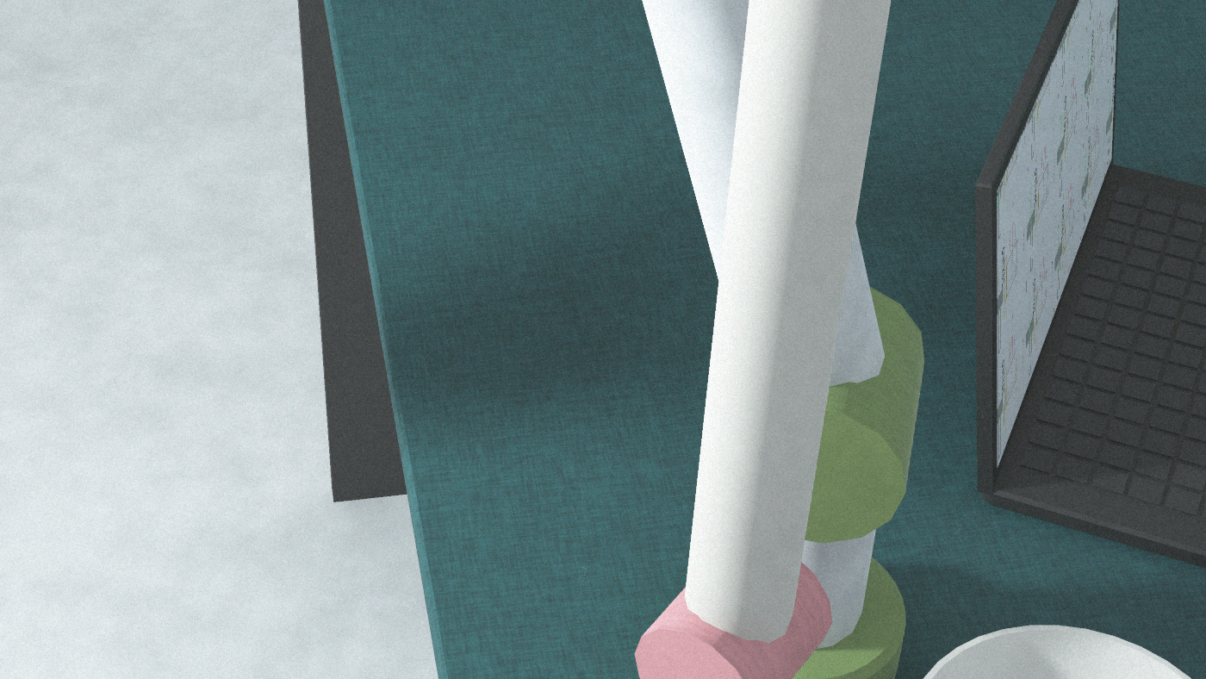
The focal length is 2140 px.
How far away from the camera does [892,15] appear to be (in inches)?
57.51

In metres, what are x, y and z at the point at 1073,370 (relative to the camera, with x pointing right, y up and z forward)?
(0.258, -0.017, 1.172)

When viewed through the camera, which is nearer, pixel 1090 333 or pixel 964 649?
pixel 964 649

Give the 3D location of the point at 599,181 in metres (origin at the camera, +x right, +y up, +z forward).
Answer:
(-0.002, 0.097, 1.308)

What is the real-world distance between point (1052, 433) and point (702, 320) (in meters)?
0.207

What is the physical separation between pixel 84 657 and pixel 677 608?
1223mm

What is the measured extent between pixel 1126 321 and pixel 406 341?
40.4 cm

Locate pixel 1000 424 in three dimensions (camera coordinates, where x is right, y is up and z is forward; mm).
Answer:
(203, -43, 1091)

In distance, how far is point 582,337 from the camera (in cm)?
119.8

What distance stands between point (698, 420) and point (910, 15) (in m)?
0.438

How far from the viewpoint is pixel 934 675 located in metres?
0.964

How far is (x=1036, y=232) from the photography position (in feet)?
3.632

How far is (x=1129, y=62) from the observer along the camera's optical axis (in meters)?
1.427

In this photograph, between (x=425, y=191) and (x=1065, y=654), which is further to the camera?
(x=425, y=191)

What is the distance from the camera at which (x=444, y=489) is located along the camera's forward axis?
1.105 metres

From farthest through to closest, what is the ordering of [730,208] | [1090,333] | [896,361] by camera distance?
1. [1090,333]
2. [896,361]
3. [730,208]

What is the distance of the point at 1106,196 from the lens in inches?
50.95

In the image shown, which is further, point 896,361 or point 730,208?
point 896,361

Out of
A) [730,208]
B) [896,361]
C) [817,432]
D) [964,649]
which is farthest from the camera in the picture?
[964,649]

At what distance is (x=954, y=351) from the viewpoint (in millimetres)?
1200

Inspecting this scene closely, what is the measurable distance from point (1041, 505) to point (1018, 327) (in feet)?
0.302

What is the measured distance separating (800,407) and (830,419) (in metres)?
0.170

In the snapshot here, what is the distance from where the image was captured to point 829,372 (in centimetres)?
71.0
